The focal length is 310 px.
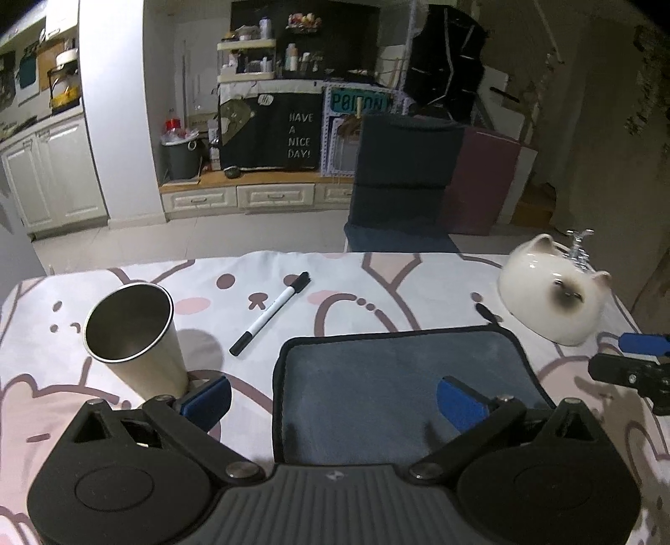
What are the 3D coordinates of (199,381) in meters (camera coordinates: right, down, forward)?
(-0.135, 0.075, 0.289)

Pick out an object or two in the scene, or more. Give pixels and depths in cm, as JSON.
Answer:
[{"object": "grey towel", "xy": [402, 377], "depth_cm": 30.9}, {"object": "cartoon-print tablecloth", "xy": [356, 284], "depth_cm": 40.9}]

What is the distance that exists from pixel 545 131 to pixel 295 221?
2.386 m

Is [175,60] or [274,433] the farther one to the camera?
[175,60]

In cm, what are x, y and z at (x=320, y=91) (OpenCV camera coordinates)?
(-7.6, -120.8, 145.5)

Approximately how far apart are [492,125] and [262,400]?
215.7 centimetres

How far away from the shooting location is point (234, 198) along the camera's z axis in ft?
5.842

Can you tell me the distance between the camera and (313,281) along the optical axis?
0.407 metres

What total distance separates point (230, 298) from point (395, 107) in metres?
1.707

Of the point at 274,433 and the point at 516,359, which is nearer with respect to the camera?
the point at 274,433

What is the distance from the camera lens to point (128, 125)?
127.4 cm

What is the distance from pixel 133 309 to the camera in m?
0.242

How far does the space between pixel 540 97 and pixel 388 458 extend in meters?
2.427

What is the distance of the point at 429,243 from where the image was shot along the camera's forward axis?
107.7 cm

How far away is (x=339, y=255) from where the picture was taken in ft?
1.470

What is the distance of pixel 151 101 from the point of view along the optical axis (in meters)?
1.275

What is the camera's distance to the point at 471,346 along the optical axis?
1.135 feet

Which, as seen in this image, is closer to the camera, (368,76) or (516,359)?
(516,359)
